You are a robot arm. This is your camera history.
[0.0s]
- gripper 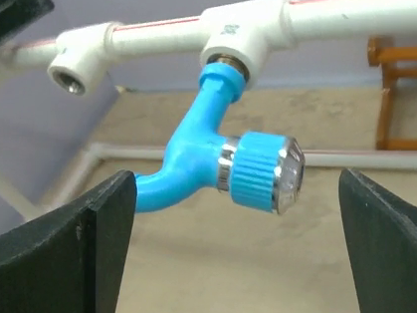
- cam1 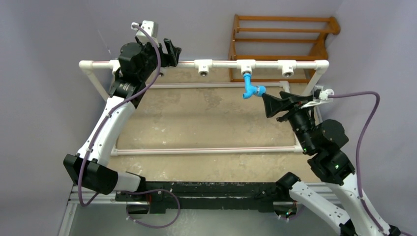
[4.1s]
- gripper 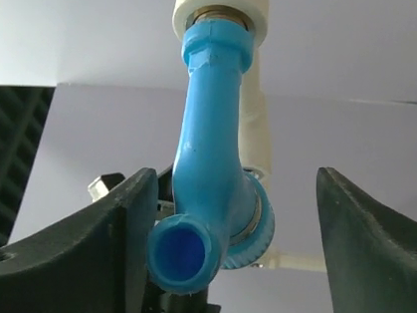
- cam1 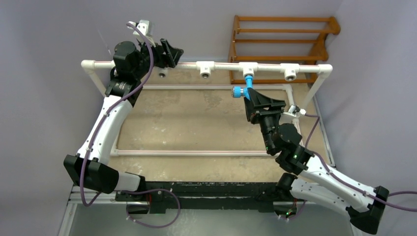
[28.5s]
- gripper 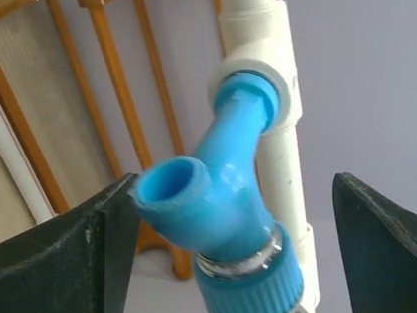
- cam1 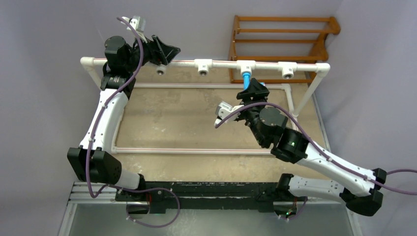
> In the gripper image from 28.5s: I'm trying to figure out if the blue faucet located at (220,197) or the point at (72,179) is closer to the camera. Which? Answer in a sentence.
Pretty sure it's the blue faucet located at (220,197).
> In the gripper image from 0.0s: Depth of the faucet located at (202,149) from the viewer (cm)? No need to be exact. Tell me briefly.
About 21 cm.
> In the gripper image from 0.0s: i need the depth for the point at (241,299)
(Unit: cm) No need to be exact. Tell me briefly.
Estimated at 58 cm.
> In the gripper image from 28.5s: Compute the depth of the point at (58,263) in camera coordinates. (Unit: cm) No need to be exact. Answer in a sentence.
It's roughly 8 cm from the lens.
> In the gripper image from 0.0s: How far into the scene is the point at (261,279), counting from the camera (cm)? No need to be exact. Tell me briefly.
Roughly 58 cm.
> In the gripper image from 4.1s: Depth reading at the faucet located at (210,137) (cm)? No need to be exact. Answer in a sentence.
It's about 14 cm away.
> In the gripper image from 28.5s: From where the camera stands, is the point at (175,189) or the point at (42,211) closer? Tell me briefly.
The point at (175,189).
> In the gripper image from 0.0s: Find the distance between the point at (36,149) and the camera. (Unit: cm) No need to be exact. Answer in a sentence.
That's 95 cm.
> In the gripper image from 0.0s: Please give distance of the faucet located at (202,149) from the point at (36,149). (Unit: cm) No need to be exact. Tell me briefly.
Just about 82 cm.
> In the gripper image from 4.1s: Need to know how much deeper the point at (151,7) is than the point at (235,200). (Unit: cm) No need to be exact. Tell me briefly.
About 66 cm further away.
